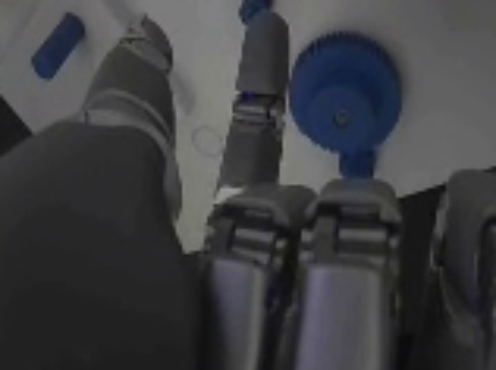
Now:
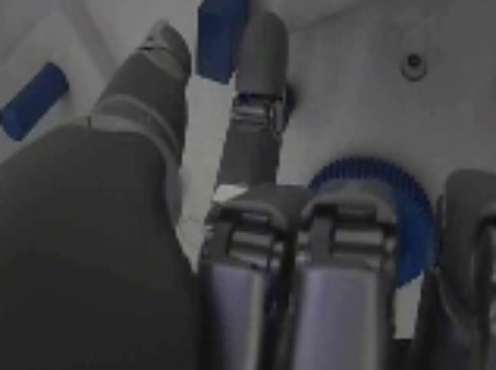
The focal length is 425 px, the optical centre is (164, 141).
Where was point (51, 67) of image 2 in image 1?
[69, 16]
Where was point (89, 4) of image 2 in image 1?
out of view
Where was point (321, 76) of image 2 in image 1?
out of view
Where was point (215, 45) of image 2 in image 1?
out of view
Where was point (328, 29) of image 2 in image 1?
out of view
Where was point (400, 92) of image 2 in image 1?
out of view
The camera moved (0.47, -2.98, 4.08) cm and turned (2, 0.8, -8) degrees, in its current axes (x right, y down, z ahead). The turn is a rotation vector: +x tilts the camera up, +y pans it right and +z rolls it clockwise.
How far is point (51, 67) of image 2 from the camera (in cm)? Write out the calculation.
Same point in image 1: (69, 16)
Lens distortion: too large to triangulate
Estimated depth ~ 21.2 cm
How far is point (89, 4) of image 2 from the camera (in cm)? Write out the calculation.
Same point in image 1: out of view, so can't triangulate
Estimated depth ~ 20.0 cm
